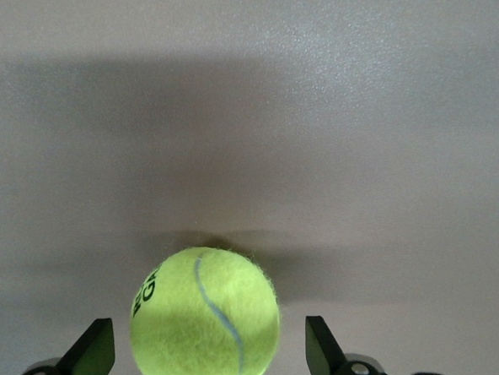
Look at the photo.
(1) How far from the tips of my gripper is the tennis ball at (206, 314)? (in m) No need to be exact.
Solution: Estimated at 0.04 meters.
